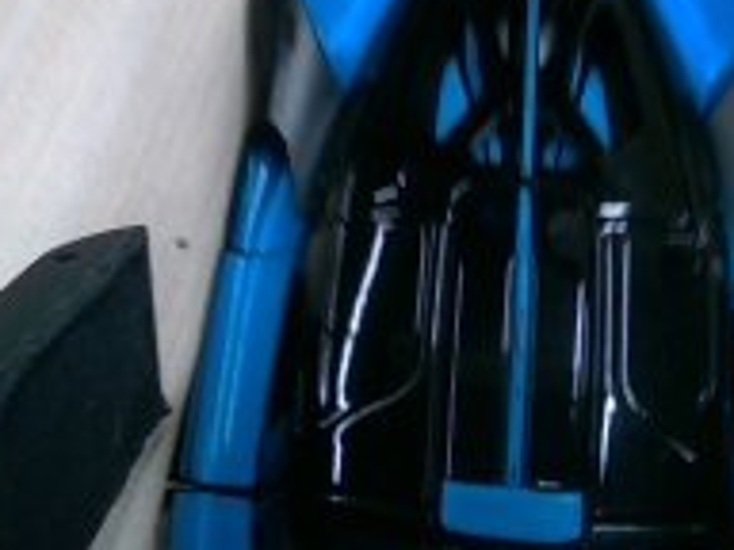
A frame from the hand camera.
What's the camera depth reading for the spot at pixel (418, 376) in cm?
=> 7
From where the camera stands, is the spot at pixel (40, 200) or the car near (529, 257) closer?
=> car near (529, 257)
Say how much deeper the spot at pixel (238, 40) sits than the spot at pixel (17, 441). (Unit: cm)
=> 6
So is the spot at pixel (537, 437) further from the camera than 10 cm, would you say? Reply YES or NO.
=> NO.
